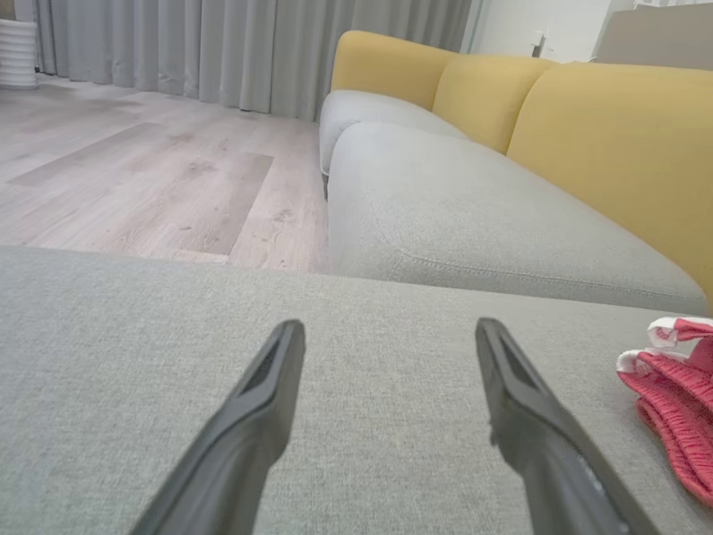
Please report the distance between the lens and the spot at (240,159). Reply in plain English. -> From where the picture was taken, the spot at (240,159) is about 2.12 m away.
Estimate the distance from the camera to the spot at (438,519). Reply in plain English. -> From the lens, the spot at (438,519) is about 0.17 m away.
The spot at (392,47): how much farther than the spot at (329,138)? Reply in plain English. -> The additional distance from the camera to the spot at (392,47), beyond the spot at (329,138), is 0.85 m.
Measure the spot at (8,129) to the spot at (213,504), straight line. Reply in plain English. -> The vector from the spot at (8,129) to the spot at (213,504) has a length of 2.39 m.
